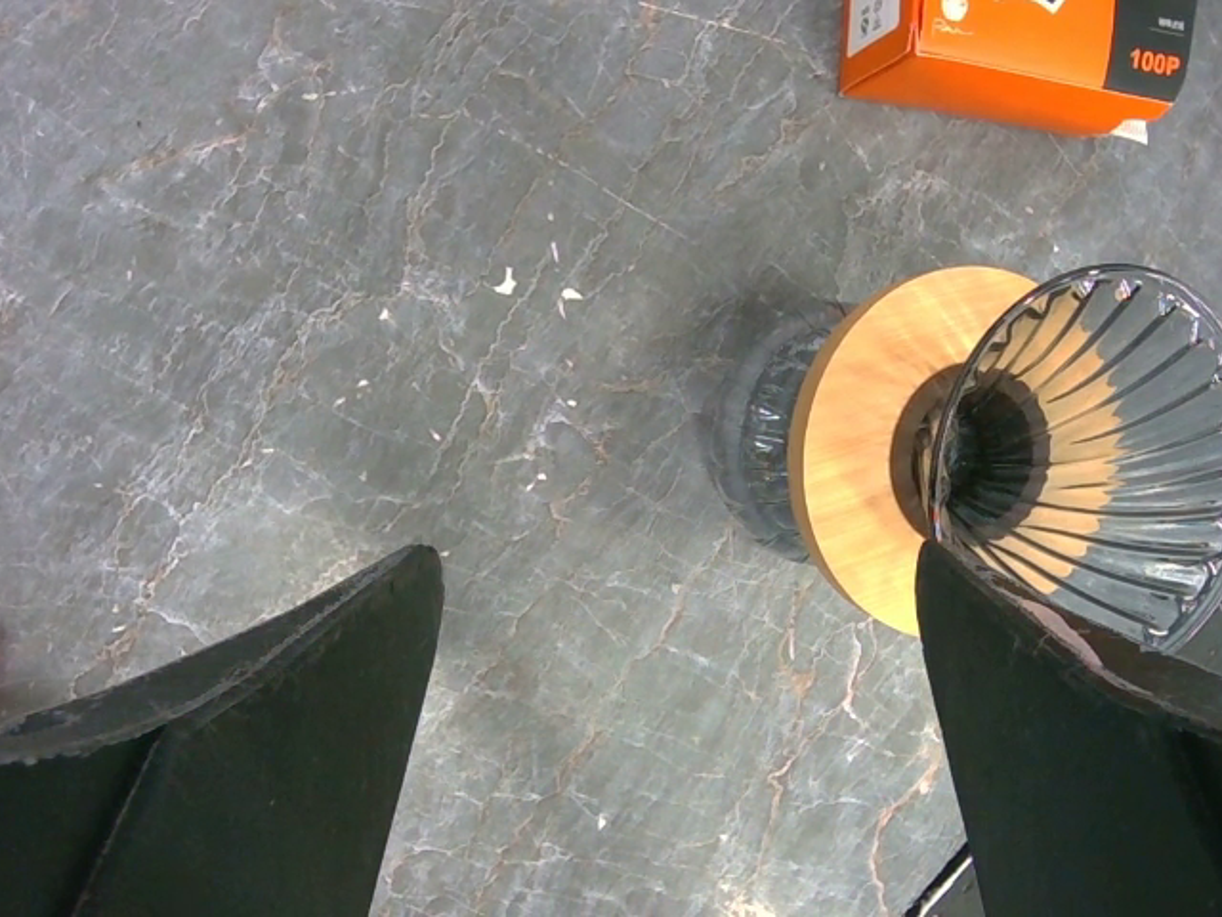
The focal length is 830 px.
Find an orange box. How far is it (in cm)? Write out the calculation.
Position in the image: (1056, 65)
Opposite edges: (842, 67), (1186, 67)
Size in pixels = 1186 - 842 = 344 px
Physical size: about 14.2 cm
Depth = focal length * physical size / size in pixels = 830 * 14.2 / 344 = 34.3 cm
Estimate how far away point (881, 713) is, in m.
0.39
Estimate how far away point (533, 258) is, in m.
0.32
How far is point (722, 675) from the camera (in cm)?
36.3
